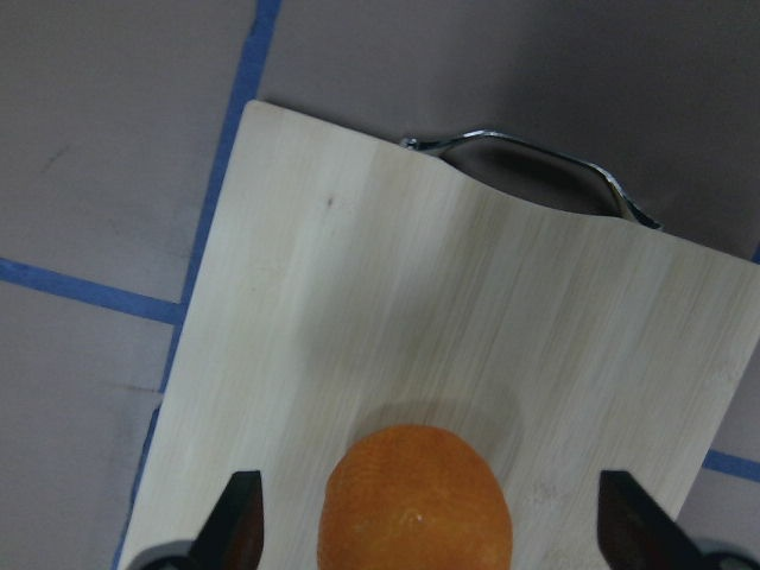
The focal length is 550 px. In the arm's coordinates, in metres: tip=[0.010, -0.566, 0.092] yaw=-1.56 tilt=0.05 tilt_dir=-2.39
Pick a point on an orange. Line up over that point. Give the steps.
Orange: at (416, 500)
Going straight down, the gripper lands at: (406, 391)
Gap right in the picture ≈ -0.001 m
Gap up in the picture ≈ -0.017 m
Picture right, in the arm's axes = (cos(yaw), sin(yaw)) = (cos(-1.56), sin(-1.56)) = (0.011, -1.000)
Picture up, in the arm's axes = (-sin(yaw), cos(yaw)) = (1.000, 0.011)
Move = gap right × picture right + gap up × picture up = -0.001 × (0.011, -1.000) + (-0.017) × (1.000, 0.011) = (-0.017, 0.001) m
Goal = tip + move = (0.010, -0.566) + (-0.017, 0.001) = (-0.007, -0.565) m
Distance to move = √((-0.017)² + 0.001²) = 0.017 m
Lined up before moving (within 0.02 m)? 0.017 < 0.02, so yes
